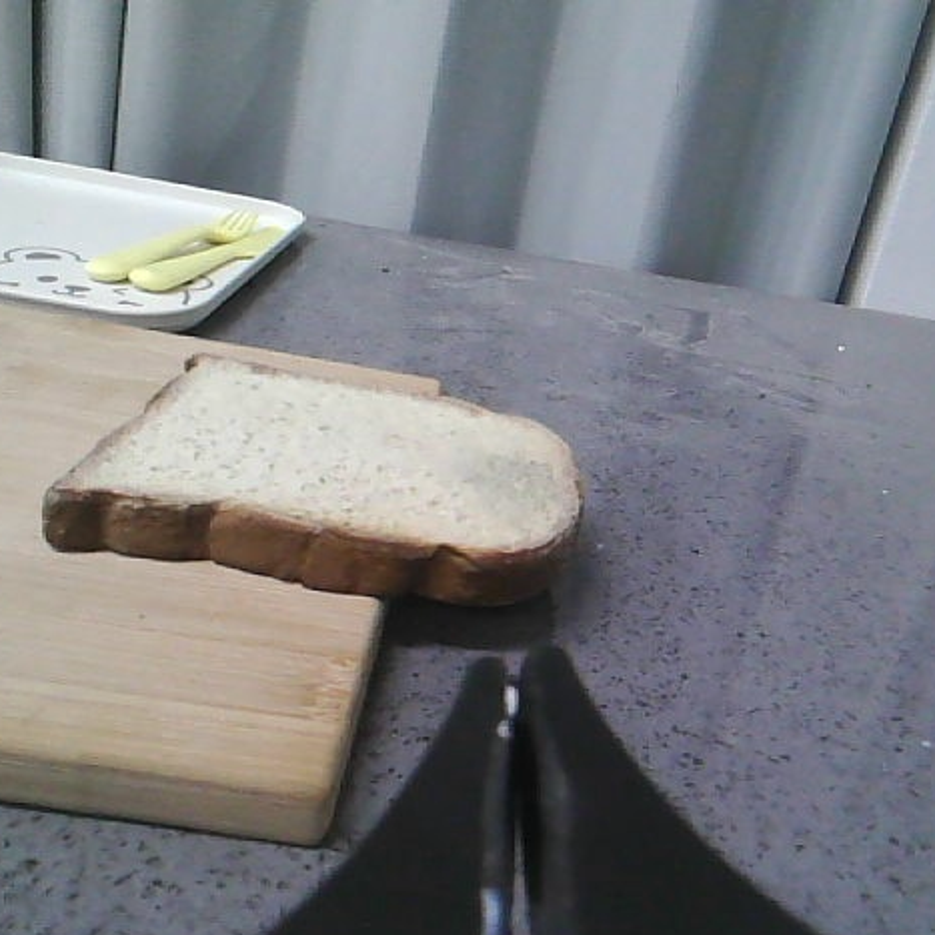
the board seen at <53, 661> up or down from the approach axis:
down
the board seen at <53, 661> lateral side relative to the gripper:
left
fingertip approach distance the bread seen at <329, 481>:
6.3 in
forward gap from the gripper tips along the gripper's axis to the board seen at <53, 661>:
3.5 in
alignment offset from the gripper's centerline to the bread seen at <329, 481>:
left: 2.2 in and down: 1.3 in
